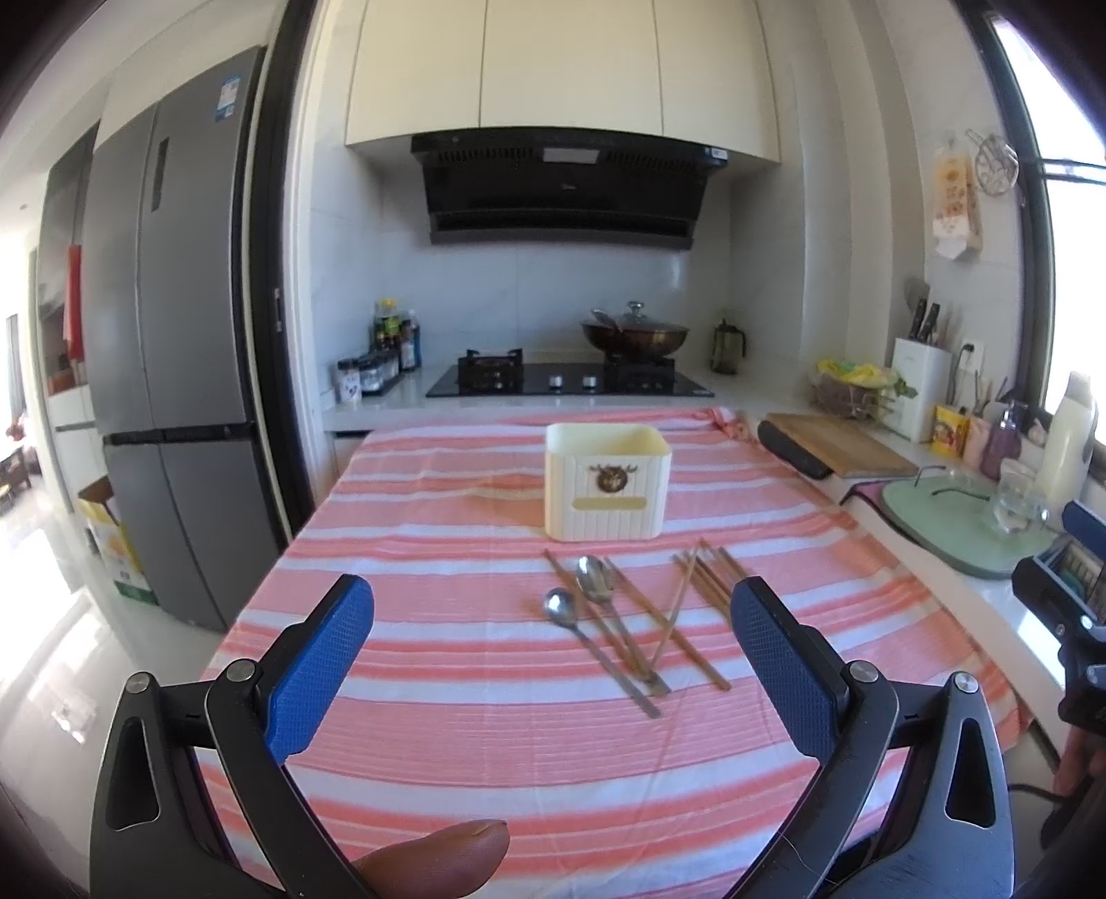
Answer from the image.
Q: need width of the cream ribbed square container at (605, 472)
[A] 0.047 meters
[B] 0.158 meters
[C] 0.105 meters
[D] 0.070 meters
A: B
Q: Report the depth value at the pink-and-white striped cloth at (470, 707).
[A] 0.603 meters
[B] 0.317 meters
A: B
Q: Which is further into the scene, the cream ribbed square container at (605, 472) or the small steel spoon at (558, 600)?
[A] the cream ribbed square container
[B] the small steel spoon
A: A
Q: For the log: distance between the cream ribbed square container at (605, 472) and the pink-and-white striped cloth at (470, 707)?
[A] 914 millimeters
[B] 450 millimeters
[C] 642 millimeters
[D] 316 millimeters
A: D
